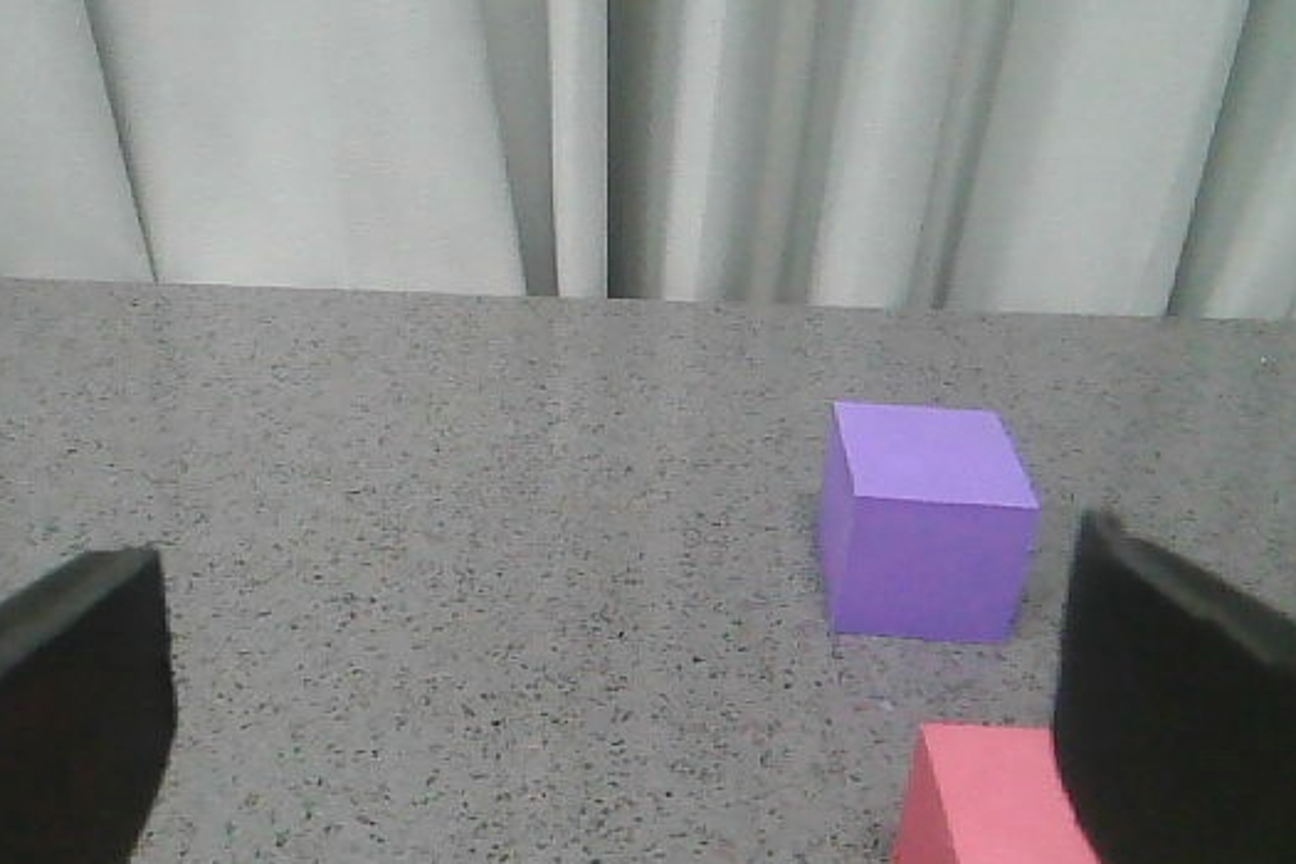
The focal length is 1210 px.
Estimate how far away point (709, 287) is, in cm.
66.6
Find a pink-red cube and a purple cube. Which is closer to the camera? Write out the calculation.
Pink-red cube: at (1013, 860), depth: about 27.7 cm
Purple cube: at (931, 522), depth: about 40.1 cm
Compare the depths: 27.7 < 40.1
Closer to the camera: pink-red cube
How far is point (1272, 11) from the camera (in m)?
0.606
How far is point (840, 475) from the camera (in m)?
0.430
